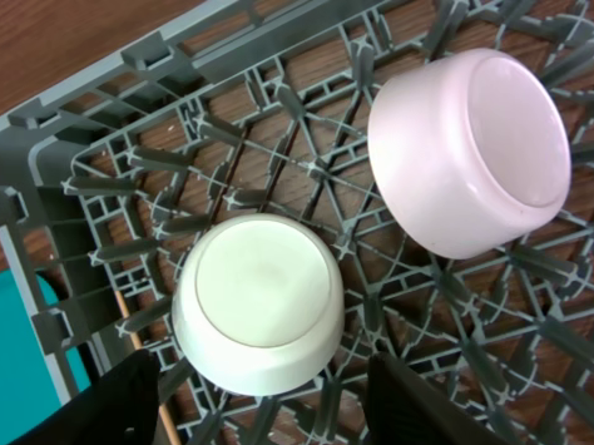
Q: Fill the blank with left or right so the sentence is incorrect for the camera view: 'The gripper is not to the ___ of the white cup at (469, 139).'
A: left
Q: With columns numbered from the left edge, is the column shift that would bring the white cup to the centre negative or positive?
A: negative
